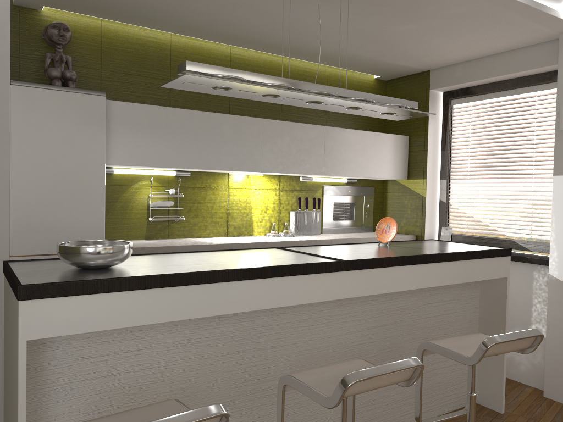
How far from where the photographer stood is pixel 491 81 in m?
4.22

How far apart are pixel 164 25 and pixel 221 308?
7.72ft

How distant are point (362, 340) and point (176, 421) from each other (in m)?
1.72

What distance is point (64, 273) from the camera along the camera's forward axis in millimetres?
1941

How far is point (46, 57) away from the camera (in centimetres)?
319

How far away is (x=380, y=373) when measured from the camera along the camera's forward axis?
1728mm

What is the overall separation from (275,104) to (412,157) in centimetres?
149

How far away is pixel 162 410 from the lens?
1621 mm

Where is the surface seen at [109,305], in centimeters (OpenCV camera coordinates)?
(-65, 36, 184)

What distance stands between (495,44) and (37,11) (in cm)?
335

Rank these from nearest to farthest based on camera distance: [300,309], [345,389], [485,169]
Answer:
[345,389] < [300,309] < [485,169]

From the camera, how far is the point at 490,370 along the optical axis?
3398mm

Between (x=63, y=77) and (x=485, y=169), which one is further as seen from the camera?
(x=485, y=169)

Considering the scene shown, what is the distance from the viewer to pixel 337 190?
188 inches

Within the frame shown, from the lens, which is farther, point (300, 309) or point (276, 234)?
point (276, 234)

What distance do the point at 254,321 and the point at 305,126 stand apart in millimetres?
2143

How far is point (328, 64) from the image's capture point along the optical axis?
4.48m

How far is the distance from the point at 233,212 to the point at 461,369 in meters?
2.13

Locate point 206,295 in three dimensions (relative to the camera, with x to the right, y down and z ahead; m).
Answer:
(-0.32, 0.36, 2.06)

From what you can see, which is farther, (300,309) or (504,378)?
(504,378)

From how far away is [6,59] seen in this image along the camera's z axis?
9.13ft

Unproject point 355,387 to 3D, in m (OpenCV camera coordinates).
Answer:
(0.26, 0.63, 1.74)

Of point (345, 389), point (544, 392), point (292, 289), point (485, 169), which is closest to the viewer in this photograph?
point (345, 389)
